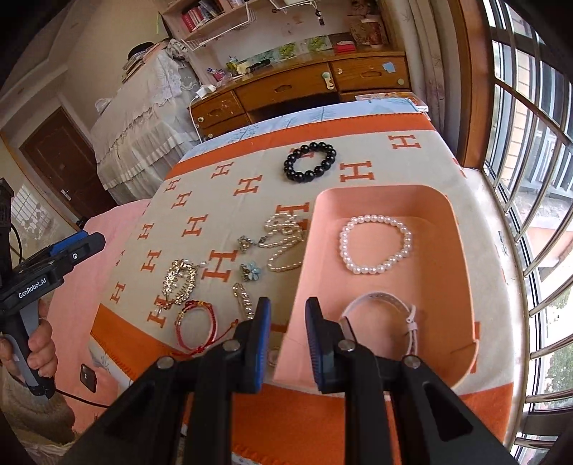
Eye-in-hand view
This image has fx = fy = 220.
- Is the point at x=180, y=111 further back in the scene than the point at x=153, y=224? Answer yes or no.
- Yes.
- Length of the straight line joining the point at x=379, y=401 and the point at x=385, y=255 in cm?
- Approximately 16.6 cm.
- Please report the distance between the lens and the point at x=379, y=401. Give it in cm.
- Approximately 4.7 cm.
- How far does the camera sit from the point at x=172, y=88 in cm?
- Approximately 96.4 cm.
- How far away from the viewer does the point at x=385, y=255 sit in cm?
- Approximately 19.5 cm.
- What's farther from the viewpoint: the point at x=254, y=205 or the point at x=380, y=196?
- The point at x=254, y=205.
